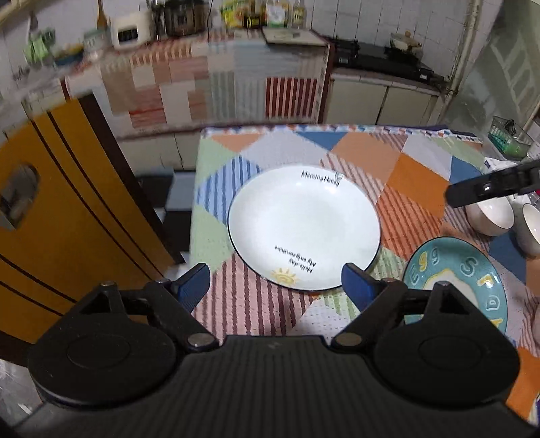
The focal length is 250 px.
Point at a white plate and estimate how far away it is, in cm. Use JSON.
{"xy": [297, 222], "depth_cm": 35.6}
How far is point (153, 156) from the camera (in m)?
1.350
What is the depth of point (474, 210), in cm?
32.8
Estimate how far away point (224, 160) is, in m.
0.439
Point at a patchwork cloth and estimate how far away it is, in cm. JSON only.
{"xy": [405, 169], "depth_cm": 45.0}
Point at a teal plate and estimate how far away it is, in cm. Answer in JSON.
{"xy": [443, 259], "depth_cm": 29.8}
